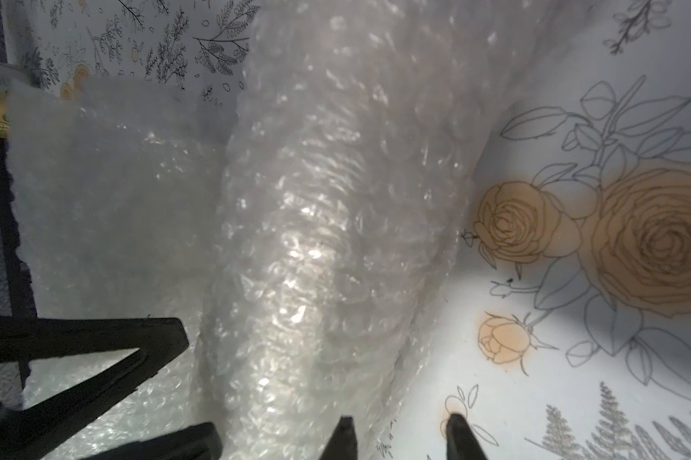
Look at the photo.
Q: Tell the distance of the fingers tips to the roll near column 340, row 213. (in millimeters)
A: 57
